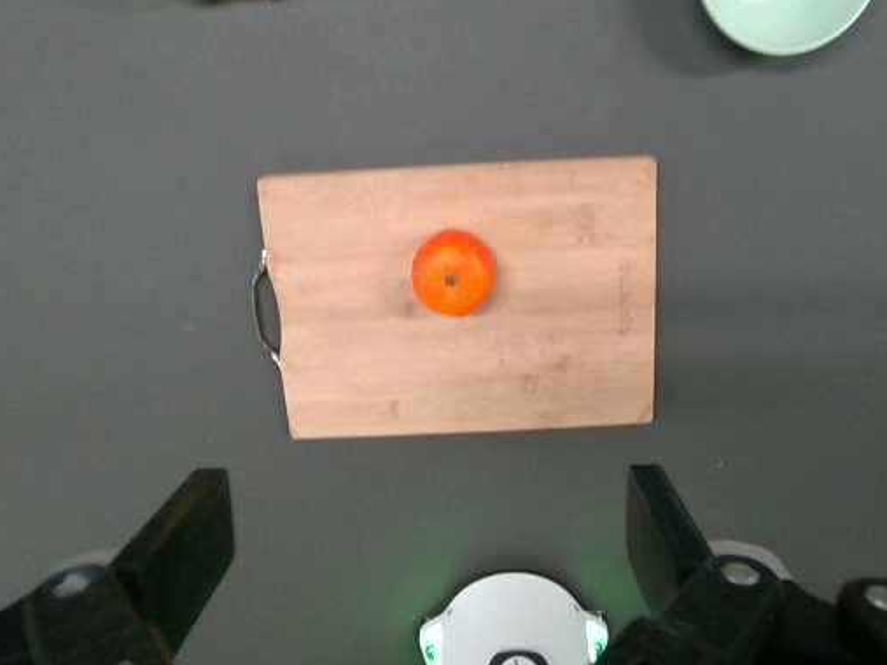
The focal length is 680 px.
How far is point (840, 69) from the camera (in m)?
0.549
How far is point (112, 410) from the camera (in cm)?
62.2
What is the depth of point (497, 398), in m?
0.604
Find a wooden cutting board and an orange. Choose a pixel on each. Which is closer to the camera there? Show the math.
Wooden cutting board: pixel (557, 352), depth ≈ 59.4 cm
Orange: pixel (455, 265), depth ≈ 52.2 cm
Depths: 52.2 < 59.4
Closer: orange
